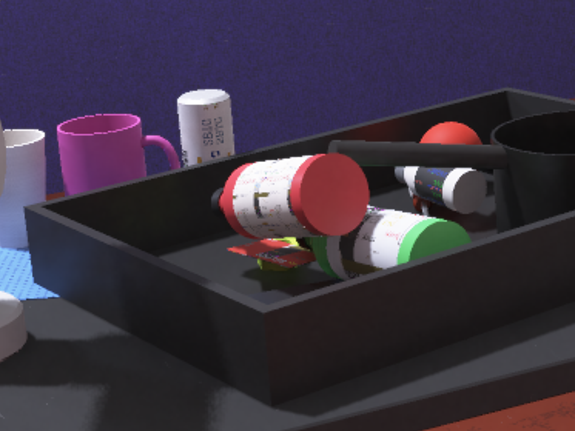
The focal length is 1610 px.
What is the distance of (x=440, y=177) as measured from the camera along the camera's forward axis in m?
1.555

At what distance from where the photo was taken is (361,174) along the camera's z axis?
134.2 cm

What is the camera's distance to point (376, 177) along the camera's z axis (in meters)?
1.711

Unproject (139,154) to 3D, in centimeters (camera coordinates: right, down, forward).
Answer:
(-14.9, -6.1, 162.2)

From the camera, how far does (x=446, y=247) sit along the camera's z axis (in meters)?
1.307

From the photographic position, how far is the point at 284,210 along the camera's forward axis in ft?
4.377

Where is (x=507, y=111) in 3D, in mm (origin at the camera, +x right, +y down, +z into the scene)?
(246, -116, 1797)

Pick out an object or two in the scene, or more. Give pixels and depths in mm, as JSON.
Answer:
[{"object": "card", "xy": [276, 253], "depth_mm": 1457}, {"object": "bottle", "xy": [446, 187], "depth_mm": 1546}]

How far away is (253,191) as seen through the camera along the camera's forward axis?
1.374 metres

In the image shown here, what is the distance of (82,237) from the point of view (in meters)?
1.399

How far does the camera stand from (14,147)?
1.580m
